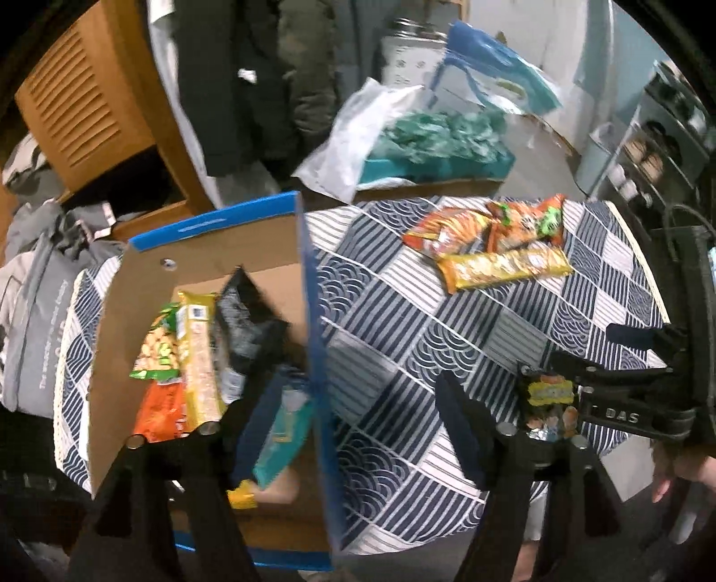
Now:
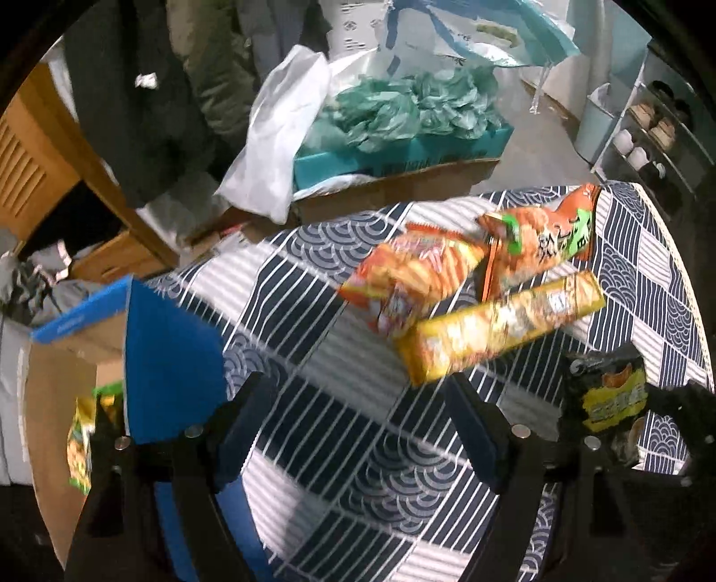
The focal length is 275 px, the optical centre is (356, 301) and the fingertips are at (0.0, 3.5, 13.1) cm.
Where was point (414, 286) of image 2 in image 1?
[453, 229]
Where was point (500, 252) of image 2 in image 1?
[499, 225]
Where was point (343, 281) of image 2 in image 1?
[405, 232]
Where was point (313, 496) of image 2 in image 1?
[386, 358]
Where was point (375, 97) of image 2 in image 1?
[425, 127]
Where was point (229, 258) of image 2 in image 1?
[323, 213]
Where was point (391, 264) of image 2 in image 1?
[439, 218]
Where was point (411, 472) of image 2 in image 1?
[448, 351]
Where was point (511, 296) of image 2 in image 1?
[505, 251]
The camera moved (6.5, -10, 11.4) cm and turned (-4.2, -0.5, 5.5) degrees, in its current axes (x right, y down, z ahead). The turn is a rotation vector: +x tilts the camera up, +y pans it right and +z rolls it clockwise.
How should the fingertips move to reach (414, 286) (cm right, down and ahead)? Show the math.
Same point in image 1: (453, 229)
Lens distortion: too large to triangulate
Estimated depth ≈ 15.8 cm
Right of the camera = (x - centre x) × depth / focal length = (414 - 356) × 15.8 / 275 = 3.3 cm
Down from the camera = (y - centre y) × depth / focal length = (286 - 301) × 15.8 / 275 = -0.9 cm
From the fingertips = (right, down, depth) - fingertips = (3.3, -0.9, 15.8) - (0.0, 3.5, 13.1) = (3.3, -4.4, 2.7) cm
Between the fingers? no
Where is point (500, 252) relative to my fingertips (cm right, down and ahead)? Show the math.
Same point in image 1: (499, 225)
Lens distortion: too large to triangulate
Estimated depth ≈ 18.6 cm
Right of the camera ≈ 11.0 cm
Down from the camera ≈ -3.7 cm
From the fingertips = (right, down, depth) - fingertips = (11.0, -3.7, 18.6) - (0.0, 3.5, 13.1) = (11.0, -7.2, 5.5) cm
Between the fingers? no
